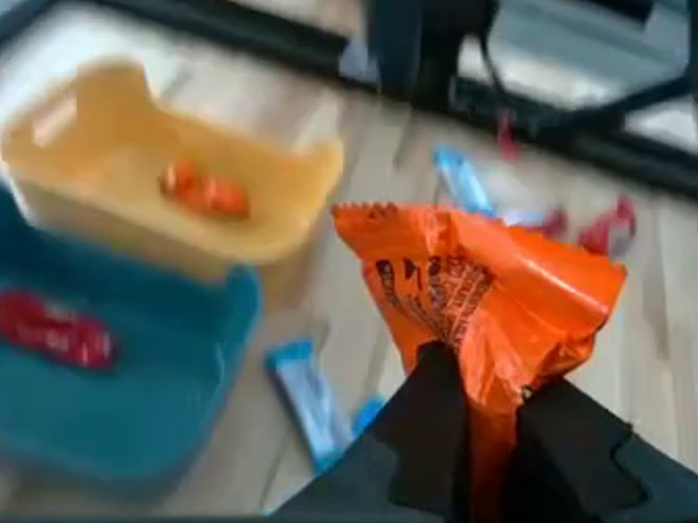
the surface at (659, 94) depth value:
59.4 centimetres
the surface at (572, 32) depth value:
89.0 centimetres
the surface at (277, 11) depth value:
73.3 centimetres
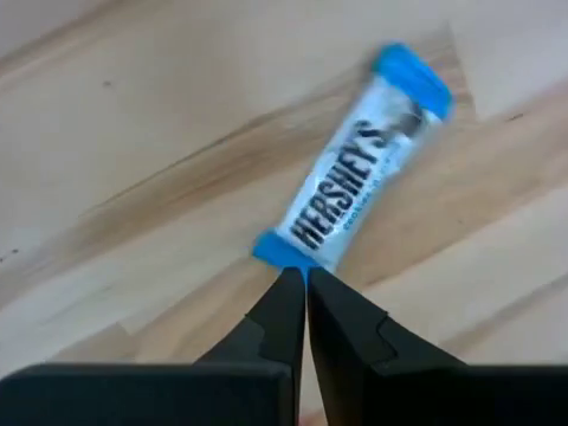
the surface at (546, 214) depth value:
17.4 centimetres
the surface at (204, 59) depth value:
13.3 centimetres
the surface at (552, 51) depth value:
15.4 centimetres
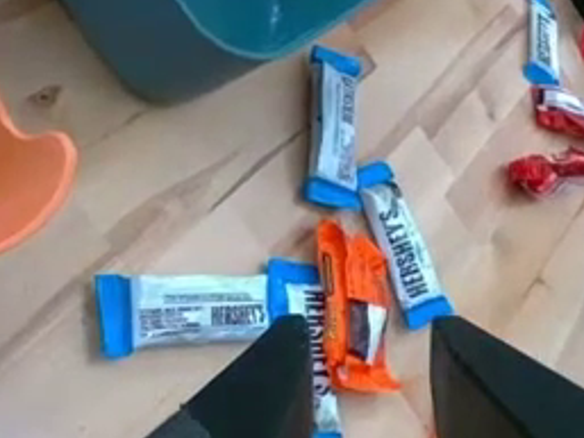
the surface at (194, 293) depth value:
31.5 centimetres
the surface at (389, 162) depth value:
43.8 centimetres
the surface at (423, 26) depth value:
49.9 centimetres
